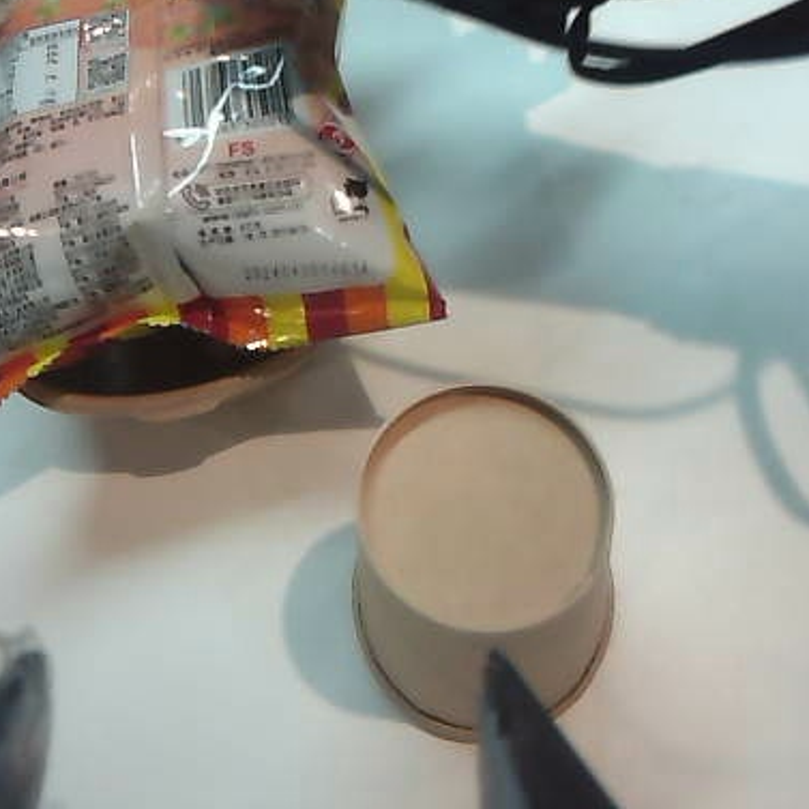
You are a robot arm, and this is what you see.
<question>Check whether the end effector's approach axis comes within 2 in of the beige paper cup at (486, 496).</question>
<answer>No.</answer>
<question>I need the approach-axis distance from the fingertips to the beige paper cup at (486, 496). [inches] Tell me briefly.</question>
<answer>Close to 4 in.</answer>
